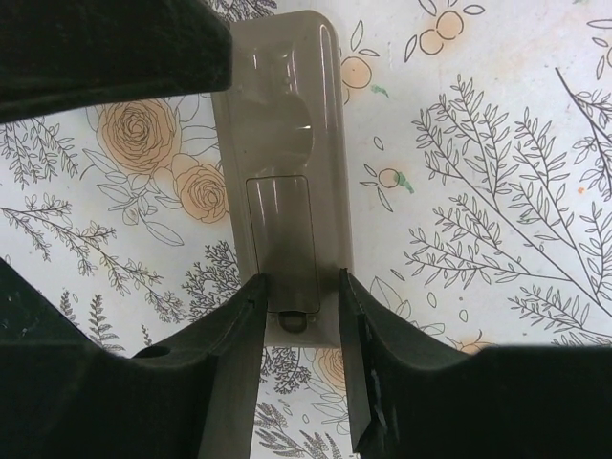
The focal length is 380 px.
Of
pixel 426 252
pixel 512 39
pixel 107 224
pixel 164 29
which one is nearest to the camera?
pixel 164 29

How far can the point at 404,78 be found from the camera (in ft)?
0.464

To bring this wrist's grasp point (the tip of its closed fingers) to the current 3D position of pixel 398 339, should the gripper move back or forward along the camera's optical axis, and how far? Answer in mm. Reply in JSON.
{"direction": "back", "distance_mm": 67}

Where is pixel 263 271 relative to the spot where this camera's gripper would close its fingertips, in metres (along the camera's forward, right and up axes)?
(0.002, -0.016, 0.004)

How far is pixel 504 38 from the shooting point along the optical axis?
0.131 m

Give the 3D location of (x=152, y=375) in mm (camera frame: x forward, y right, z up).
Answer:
(43, -18, -16)

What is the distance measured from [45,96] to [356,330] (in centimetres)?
7.9

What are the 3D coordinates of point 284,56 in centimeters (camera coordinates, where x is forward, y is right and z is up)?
(12.8, -0.7, 6.0)

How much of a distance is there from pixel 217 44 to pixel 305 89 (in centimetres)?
6.3

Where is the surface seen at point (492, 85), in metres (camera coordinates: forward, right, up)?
(0.136, 0.068, 0.054)

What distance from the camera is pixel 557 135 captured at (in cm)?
13.7

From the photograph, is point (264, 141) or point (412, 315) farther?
point (412, 315)

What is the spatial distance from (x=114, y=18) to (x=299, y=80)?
0.077m

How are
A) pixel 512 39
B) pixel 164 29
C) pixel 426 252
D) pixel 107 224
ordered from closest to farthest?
pixel 164 29
pixel 512 39
pixel 426 252
pixel 107 224

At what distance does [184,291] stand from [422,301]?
0.114 m

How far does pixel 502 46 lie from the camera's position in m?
0.132

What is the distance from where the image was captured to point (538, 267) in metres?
0.152

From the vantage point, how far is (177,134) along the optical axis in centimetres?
16.4

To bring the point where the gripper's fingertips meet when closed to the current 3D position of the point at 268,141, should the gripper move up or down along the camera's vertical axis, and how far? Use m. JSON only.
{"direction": "up", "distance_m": 0.053}

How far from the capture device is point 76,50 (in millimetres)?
61

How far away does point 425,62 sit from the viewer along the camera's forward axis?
0.454 ft

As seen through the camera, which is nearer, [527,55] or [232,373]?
[232,373]

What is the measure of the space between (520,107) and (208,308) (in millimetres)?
161

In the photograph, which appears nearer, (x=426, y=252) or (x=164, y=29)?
(x=164, y=29)

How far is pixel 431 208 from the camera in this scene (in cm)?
15.3

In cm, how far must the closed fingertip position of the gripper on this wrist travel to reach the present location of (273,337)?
2.9

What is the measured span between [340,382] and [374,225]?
0.269 ft
